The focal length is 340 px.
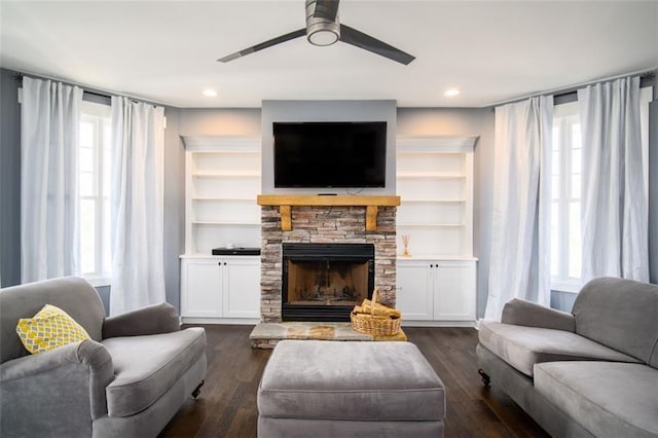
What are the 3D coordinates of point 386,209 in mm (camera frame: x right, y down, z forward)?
(656, -112, 3953)

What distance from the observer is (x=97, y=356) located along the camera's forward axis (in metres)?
1.70

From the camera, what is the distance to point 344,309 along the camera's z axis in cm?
390

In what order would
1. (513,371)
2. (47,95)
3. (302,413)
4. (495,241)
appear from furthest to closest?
(495,241)
(47,95)
(513,371)
(302,413)

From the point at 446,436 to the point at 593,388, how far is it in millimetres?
848

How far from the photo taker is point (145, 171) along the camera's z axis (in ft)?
12.9

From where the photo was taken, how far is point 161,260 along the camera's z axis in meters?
3.99

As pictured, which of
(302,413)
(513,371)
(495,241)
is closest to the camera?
(302,413)

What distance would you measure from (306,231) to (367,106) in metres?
1.60

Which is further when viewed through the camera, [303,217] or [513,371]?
[303,217]

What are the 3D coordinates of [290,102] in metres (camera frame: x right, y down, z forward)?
(-0.44, -1.34, 3.96)

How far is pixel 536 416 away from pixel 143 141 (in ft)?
14.3

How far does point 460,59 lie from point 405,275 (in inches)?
94.4

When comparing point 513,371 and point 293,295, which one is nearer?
point 513,371

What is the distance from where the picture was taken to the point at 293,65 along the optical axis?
3021mm

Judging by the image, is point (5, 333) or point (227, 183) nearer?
point (5, 333)

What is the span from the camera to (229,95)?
12.5 feet

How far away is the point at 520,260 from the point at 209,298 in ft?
11.8

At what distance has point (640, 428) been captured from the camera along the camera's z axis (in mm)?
1385

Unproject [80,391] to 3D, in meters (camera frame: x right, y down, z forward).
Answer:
(-1.23, 0.85, 1.70)

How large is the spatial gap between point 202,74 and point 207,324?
9.31 feet

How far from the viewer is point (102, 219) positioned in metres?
3.80

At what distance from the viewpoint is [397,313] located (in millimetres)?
3570
